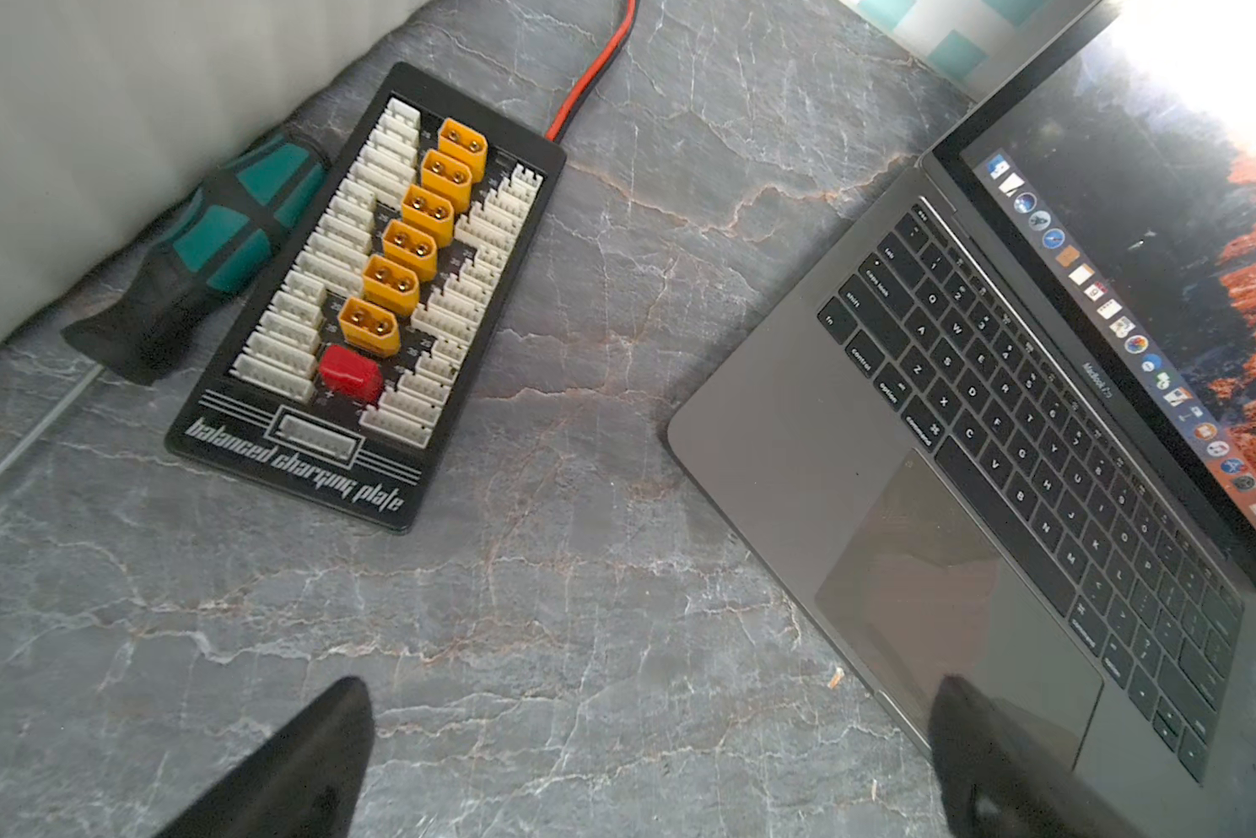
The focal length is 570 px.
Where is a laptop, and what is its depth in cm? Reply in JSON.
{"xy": [1079, 414], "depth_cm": 29.6}
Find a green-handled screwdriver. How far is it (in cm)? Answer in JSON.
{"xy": [246, 203], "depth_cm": 16.6}
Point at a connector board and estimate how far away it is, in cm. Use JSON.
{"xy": [331, 393], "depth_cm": 16.7}
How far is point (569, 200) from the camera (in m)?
0.233
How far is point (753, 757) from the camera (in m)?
0.201
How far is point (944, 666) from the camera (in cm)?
23.2
